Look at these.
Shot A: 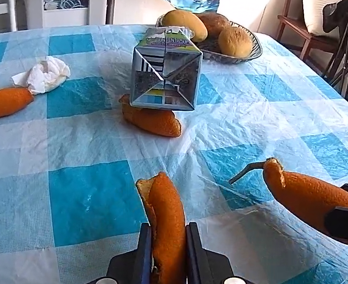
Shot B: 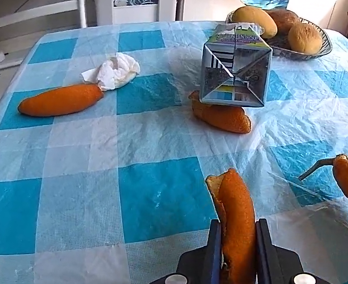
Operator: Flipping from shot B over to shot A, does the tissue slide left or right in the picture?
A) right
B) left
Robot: B
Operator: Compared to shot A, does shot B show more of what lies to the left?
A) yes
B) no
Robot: A
